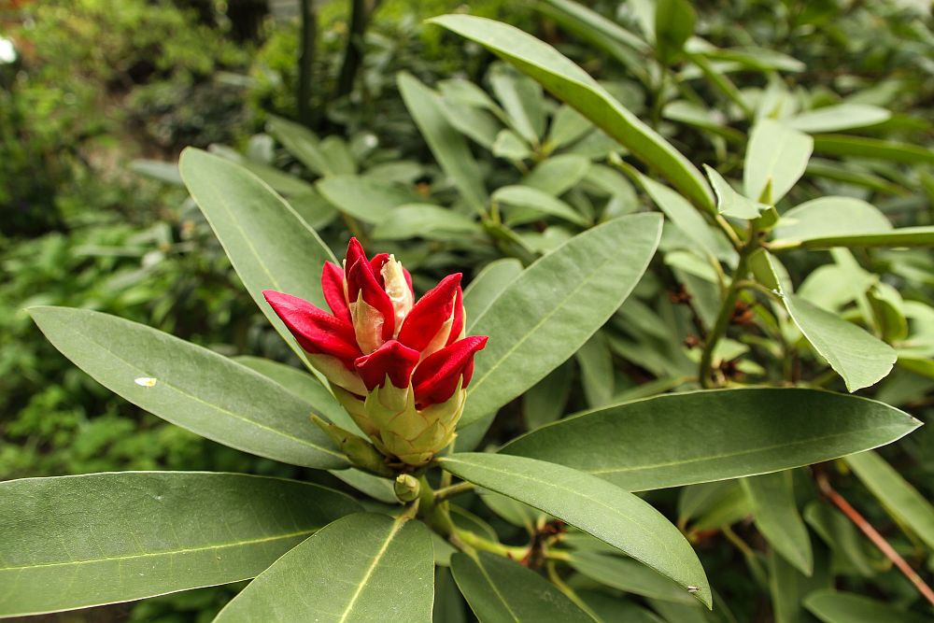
Across, is the small green bud at column 355, row 448 bigger than 17 millimetres? Reply YES or NO. Answer: NO
Tell me the actual length of the small green bud at column 355, row 448. Use mm. Answer: around 28 millimetres
What's the span of the green leaf at column 703, row 453 along its longest direction? Use mm. Answer: around 122 millimetres
